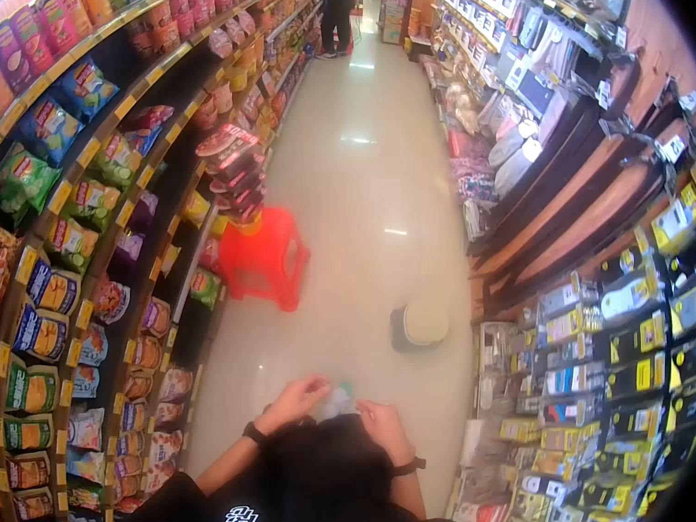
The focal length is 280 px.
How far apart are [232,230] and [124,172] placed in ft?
1.958

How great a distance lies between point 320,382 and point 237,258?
2.966 ft

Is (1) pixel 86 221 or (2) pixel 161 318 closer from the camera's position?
(1) pixel 86 221

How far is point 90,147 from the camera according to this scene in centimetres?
45.6

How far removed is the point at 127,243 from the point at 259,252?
1.958 ft

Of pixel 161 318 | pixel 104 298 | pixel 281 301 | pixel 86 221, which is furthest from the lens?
pixel 281 301

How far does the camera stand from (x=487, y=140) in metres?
1.993

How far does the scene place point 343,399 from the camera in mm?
1295

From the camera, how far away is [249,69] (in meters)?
1.333

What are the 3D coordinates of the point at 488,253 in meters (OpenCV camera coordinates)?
(0.817, -0.033, 1.487)

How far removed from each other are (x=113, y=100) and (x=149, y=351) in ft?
3.142

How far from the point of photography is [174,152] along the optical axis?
1.085 metres

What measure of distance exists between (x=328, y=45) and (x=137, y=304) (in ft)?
11.723

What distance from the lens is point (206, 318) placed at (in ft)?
4.441

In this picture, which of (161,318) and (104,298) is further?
(161,318)

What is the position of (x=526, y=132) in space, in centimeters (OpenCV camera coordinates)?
(99.8, -67.1, 119.1)

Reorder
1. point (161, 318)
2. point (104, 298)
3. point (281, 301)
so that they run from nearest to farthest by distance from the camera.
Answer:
point (104, 298) < point (161, 318) < point (281, 301)

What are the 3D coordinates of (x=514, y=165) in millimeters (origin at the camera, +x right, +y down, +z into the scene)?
(882, -475, 1222)

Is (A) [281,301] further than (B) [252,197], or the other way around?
(A) [281,301]

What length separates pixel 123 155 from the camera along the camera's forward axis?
0.618 m

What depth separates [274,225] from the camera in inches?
49.12

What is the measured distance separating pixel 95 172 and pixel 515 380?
188.3 centimetres

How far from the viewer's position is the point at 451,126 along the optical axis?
2.096m
